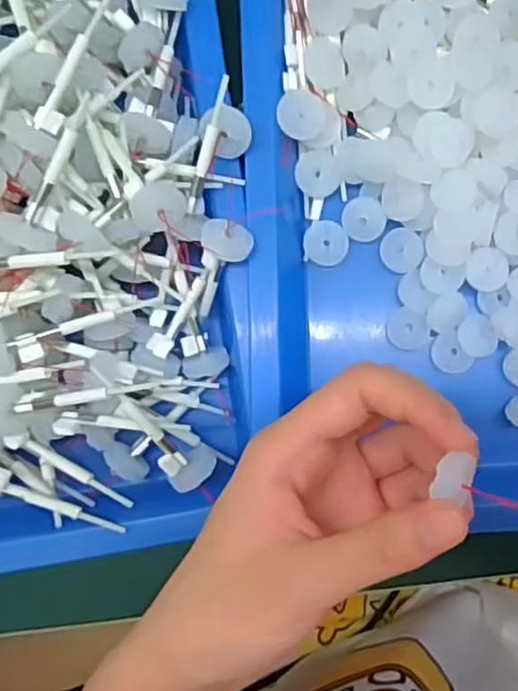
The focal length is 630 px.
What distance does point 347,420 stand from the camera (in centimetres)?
20.5

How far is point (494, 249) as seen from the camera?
10.96 inches

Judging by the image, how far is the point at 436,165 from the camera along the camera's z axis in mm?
270

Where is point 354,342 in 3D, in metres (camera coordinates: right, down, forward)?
(0.051, -0.002, 0.303)

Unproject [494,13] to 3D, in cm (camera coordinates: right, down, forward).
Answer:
(11.2, -15.6, 27.5)

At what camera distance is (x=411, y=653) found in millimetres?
375

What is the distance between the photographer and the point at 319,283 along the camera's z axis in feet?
1.001

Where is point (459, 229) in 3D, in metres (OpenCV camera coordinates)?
(0.094, -0.053, 0.272)

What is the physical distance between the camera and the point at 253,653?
0.658 ft

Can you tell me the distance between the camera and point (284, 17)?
294 mm

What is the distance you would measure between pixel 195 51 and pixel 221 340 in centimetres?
12.9

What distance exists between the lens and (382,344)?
300mm

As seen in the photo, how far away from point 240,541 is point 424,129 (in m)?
0.188

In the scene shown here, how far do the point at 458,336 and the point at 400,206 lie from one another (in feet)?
0.220

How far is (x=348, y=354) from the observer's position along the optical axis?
0.303m
